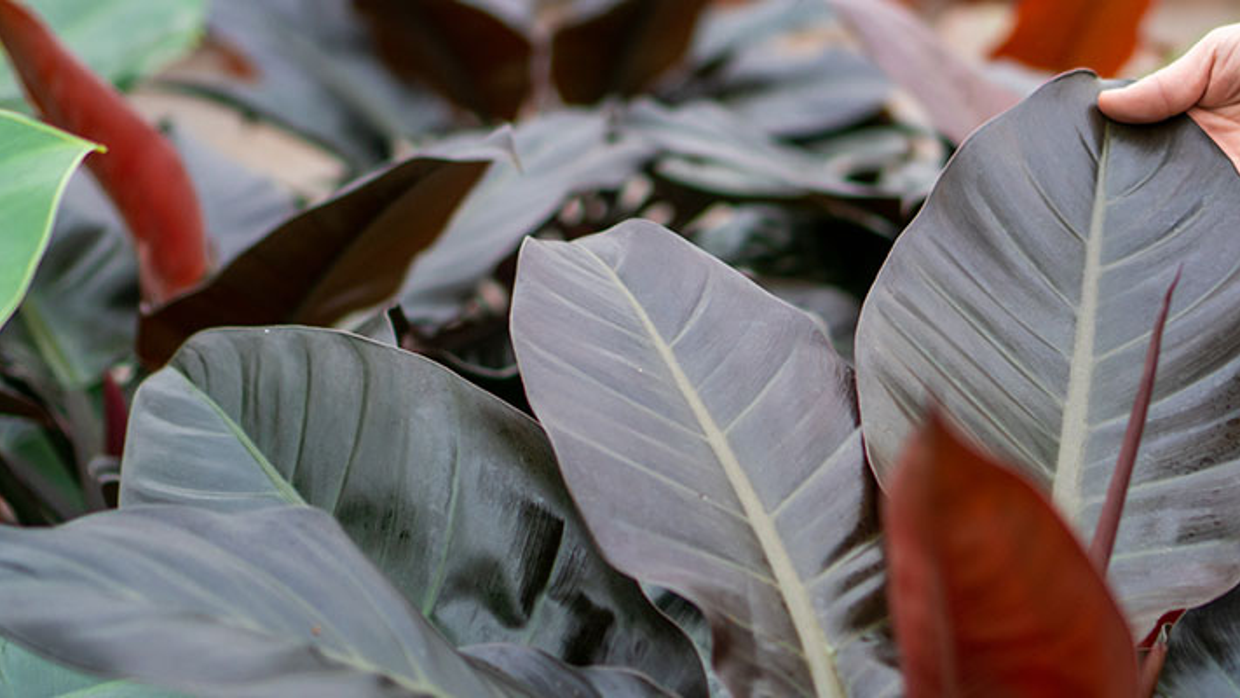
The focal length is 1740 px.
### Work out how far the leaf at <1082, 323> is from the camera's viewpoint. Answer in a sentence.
The depth of the leaf at <1082, 323> is 648 millimetres.

